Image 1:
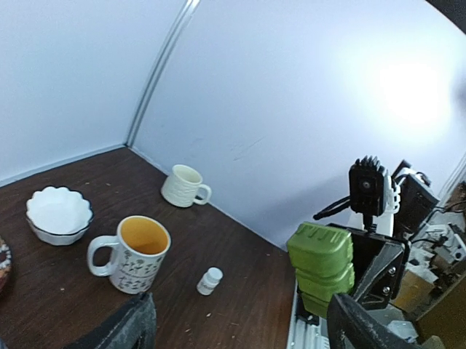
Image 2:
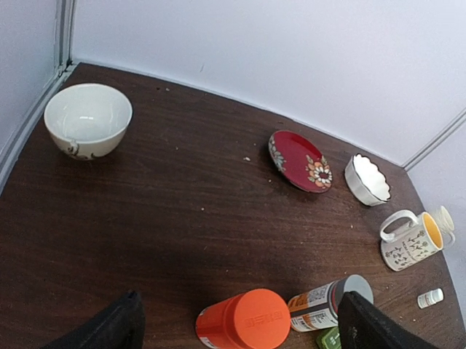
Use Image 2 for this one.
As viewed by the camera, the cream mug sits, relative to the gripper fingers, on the right.
